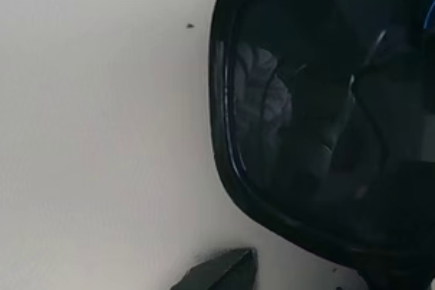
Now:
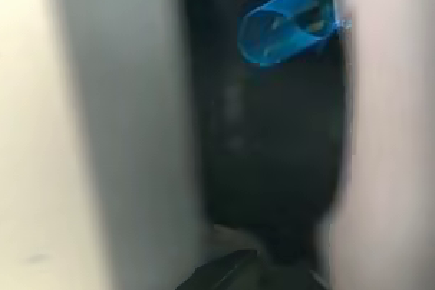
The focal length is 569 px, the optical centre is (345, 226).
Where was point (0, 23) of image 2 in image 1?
out of view
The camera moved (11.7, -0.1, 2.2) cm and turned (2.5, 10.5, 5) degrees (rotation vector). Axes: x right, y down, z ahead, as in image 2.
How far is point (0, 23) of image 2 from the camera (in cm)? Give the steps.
In image 1: out of view, so can't triangulate
Depth by eye ≈ 11.8 cm
